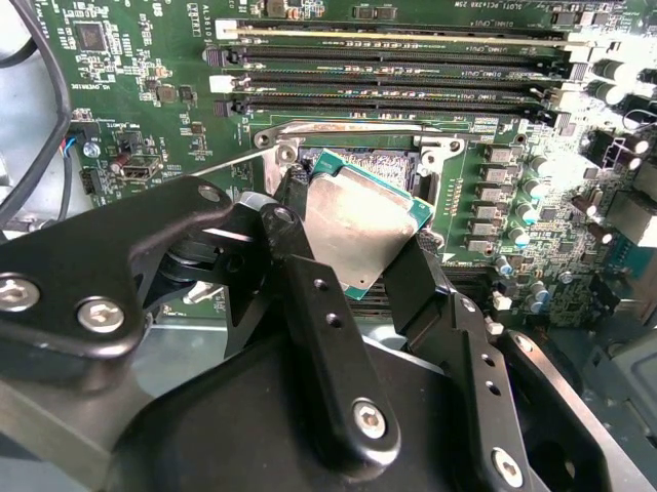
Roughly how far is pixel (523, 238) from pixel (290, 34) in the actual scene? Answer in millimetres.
156 millimetres
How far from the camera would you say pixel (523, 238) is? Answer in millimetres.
218 millimetres
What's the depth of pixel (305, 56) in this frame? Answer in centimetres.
17.7 centimetres
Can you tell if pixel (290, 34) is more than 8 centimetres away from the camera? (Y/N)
Y
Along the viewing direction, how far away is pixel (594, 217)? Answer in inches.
8.6 inches
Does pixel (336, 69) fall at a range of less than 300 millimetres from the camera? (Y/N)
Y
